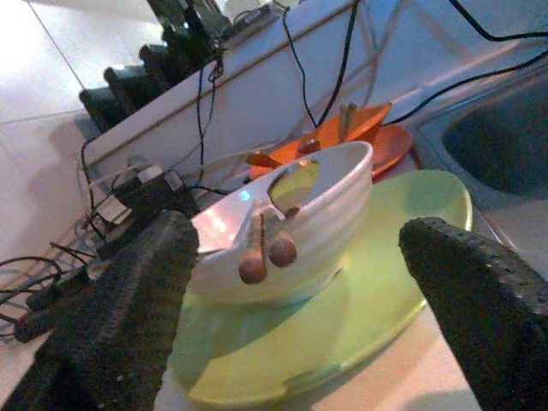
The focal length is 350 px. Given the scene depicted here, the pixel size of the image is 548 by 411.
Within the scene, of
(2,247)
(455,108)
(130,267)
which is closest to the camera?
(130,267)

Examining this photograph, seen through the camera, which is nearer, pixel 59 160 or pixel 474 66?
pixel 474 66

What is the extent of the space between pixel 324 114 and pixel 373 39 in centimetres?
13.6

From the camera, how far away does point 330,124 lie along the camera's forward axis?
493mm

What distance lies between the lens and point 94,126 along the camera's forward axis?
0.816 meters

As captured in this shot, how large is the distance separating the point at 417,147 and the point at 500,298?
37.4 cm

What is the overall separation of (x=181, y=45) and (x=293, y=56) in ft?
0.779

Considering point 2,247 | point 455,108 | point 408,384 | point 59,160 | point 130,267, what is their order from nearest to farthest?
point 130,267 → point 408,384 → point 455,108 → point 2,247 → point 59,160

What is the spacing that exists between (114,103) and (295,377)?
2.480 feet

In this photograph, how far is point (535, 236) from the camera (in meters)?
0.168

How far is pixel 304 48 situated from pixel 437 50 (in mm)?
200

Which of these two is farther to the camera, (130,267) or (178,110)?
(178,110)

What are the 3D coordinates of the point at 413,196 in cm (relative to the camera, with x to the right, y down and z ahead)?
(10.0, -0.7, 25.3)

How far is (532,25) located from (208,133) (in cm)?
52.3

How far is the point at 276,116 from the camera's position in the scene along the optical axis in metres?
0.597

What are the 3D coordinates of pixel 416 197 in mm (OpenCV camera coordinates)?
(101, -6, 249)

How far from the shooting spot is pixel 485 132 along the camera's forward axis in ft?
1.439

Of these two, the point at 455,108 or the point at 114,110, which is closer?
the point at 455,108

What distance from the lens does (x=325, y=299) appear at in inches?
7.78

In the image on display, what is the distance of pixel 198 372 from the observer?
18.7 cm

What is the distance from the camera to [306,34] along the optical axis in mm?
535

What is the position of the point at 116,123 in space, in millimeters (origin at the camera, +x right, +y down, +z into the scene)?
(-349, -179, 752)

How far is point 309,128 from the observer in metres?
0.589
